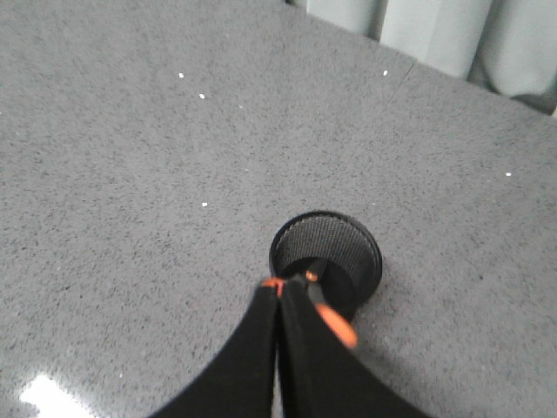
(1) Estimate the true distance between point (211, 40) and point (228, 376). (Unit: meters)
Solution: About 0.600 m apart.
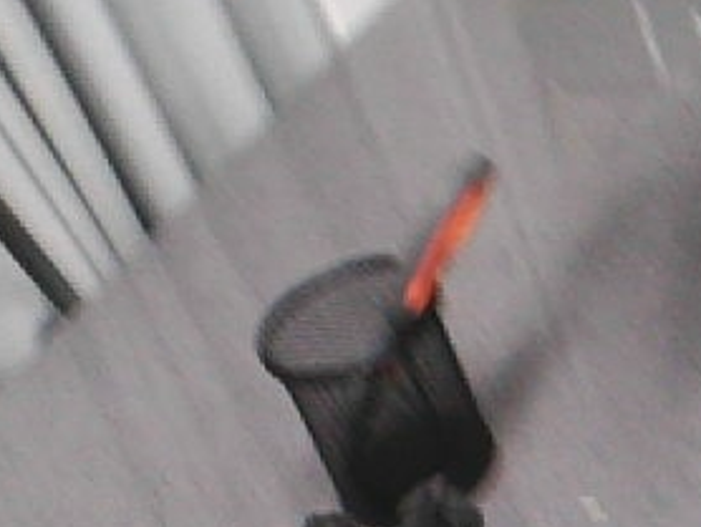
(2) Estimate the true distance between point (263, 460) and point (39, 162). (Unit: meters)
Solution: About 0.332 m apart.
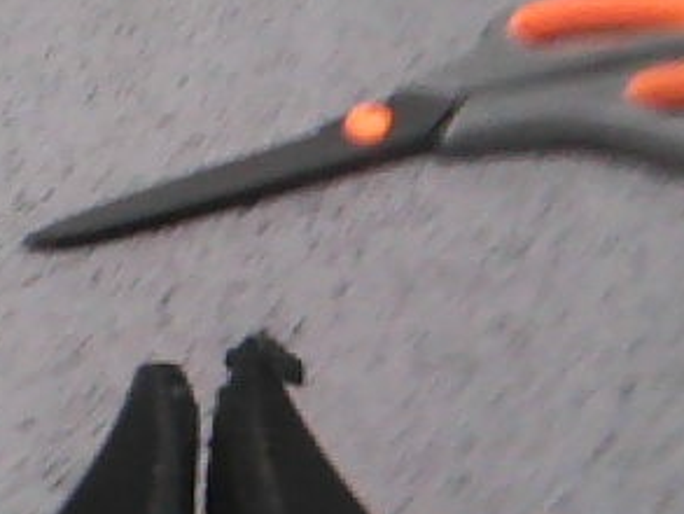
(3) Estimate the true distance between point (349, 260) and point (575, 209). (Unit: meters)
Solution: About 0.057 m apart.
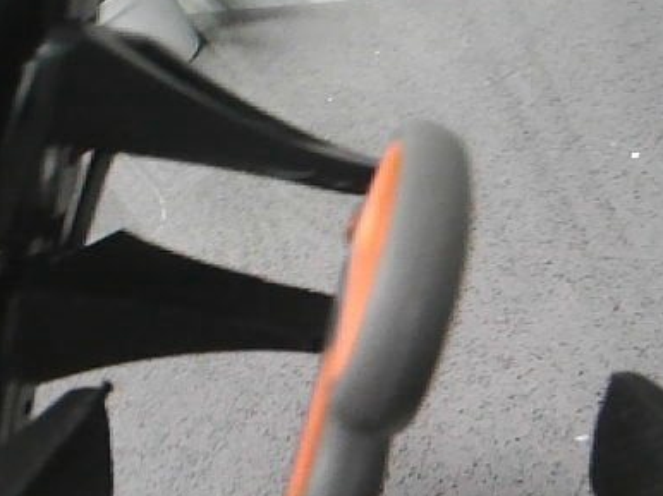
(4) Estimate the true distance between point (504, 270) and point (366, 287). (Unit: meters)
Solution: About 0.402 m apart.
